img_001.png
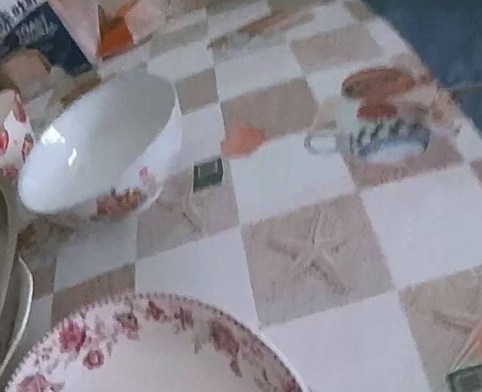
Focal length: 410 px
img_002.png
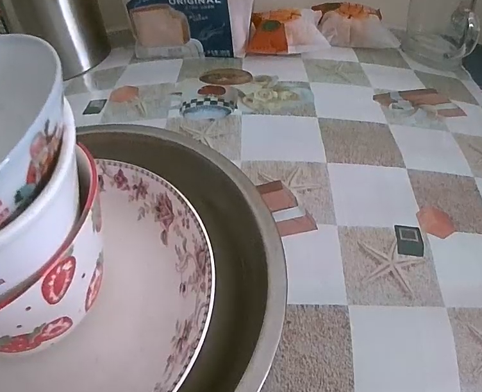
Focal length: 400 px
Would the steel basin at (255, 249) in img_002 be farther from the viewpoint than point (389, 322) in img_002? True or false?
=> false
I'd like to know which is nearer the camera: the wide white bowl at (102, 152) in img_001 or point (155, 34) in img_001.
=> the wide white bowl at (102, 152) in img_001
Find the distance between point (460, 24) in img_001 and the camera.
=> 11.8 inches
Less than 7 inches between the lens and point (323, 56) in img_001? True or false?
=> false
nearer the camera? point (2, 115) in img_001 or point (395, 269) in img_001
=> point (395, 269) in img_001
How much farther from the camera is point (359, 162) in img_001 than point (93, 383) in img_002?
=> 2.7 inches
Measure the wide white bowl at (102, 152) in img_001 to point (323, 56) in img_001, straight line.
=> 7.2 inches
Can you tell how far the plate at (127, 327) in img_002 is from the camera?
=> 7.2 inches
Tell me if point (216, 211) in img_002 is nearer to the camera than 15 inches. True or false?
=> true
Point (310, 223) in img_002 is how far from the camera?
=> 10.4 inches
